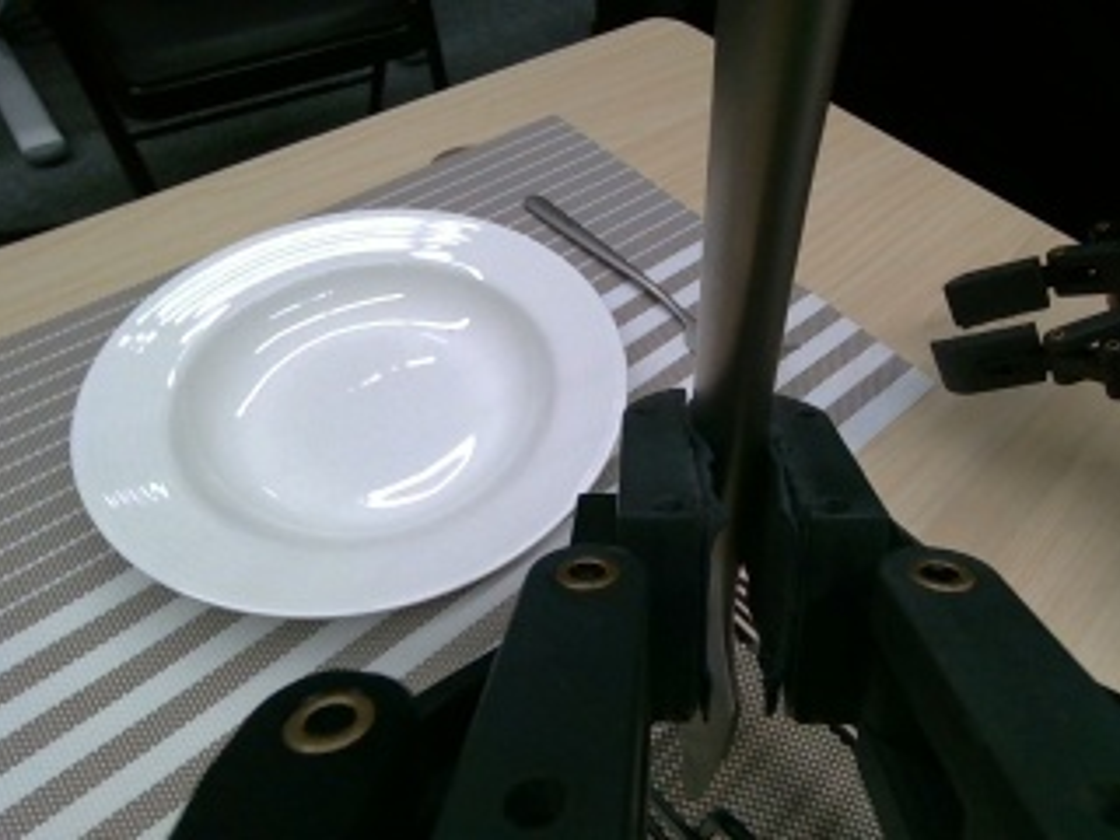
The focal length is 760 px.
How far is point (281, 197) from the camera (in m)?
0.426
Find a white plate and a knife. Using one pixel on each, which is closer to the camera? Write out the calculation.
White plate: pixel (337, 404), depth ≈ 33.2 cm
Knife: pixel (757, 225), depth ≈ 7.4 cm
Comparison: 7.4 < 33.2
Closer: knife
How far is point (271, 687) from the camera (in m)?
0.263
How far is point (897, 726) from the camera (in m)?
0.075
